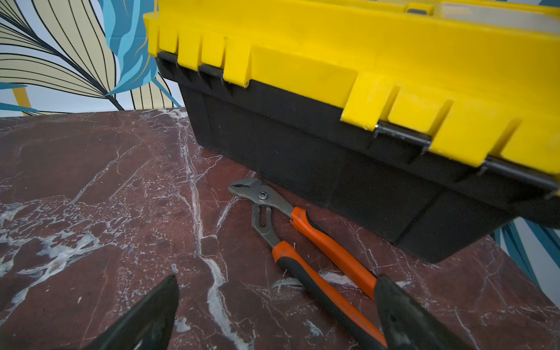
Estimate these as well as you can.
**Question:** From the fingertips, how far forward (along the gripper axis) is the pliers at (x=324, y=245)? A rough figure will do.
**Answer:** About 8 centimetres.

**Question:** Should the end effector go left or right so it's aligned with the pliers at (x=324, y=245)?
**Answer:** Right.

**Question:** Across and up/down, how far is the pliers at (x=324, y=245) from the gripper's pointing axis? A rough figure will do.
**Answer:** Right: 5 centimetres, then down: 6 centimetres.

